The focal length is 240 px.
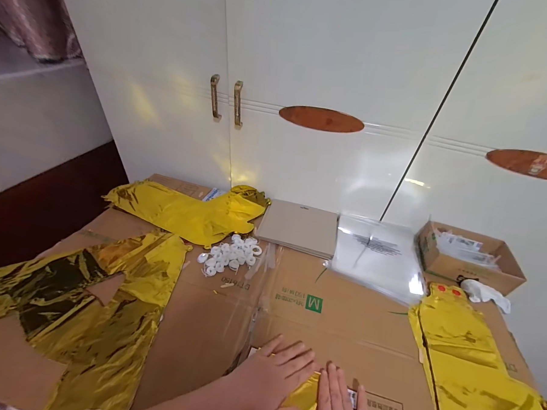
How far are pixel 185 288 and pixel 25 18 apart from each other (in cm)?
97.3

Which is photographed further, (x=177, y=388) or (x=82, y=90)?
(x=82, y=90)

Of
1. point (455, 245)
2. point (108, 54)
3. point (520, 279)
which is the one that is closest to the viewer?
point (520, 279)

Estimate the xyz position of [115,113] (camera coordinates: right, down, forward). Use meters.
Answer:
(-0.543, -0.318, 0.836)

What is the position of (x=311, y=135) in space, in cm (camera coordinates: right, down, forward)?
(10.8, -19.7, 67.6)

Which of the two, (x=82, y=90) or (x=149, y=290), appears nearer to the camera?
(x=149, y=290)

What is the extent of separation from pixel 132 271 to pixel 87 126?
0.65m

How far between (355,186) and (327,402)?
0.51 metres

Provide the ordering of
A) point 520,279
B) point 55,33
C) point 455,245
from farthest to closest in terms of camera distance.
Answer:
point 55,33, point 455,245, point 520,279

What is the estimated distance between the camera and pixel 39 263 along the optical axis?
508mm

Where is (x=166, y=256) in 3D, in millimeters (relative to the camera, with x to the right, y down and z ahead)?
(-240, 115, 541)

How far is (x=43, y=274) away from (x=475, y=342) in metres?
0.87

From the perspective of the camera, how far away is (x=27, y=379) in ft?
1.48

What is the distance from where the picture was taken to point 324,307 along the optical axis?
497 mm

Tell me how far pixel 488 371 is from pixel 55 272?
85.2cm

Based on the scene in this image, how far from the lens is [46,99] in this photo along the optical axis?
707mm

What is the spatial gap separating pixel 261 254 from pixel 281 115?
343 mm

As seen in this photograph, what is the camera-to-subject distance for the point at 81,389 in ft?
1.18

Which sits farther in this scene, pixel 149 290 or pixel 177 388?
pixel 149 290

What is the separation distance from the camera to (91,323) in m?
0.42

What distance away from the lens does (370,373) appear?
41.2 cm

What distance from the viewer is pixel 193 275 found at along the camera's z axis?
20.35 inches

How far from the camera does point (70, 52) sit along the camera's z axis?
0.89 meters
